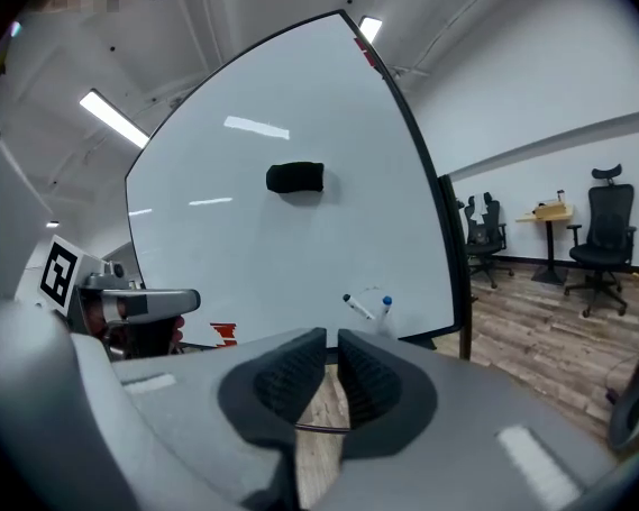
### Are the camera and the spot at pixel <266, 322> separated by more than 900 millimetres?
no

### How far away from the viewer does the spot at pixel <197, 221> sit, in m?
~0.437 metres

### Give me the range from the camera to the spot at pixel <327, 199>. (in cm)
~32.7 centimetres

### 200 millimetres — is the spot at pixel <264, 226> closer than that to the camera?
no

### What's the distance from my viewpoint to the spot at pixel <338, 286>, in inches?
~14.1 inches

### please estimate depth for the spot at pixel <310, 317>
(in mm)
~394 millimetres

